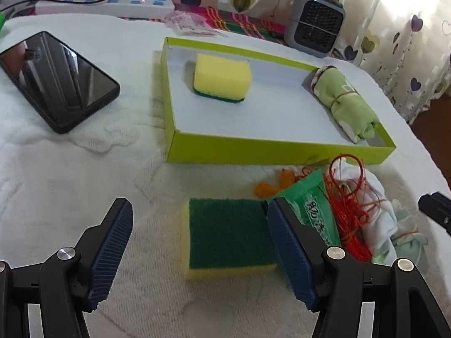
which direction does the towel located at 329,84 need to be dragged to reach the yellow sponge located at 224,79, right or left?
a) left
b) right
a) left
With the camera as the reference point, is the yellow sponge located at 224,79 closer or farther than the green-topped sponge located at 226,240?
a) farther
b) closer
a) farther
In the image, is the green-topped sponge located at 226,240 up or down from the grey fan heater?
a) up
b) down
b) down
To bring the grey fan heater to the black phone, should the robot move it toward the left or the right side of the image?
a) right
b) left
b) left
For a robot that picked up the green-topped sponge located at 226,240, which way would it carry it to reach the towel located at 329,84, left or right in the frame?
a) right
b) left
a) right
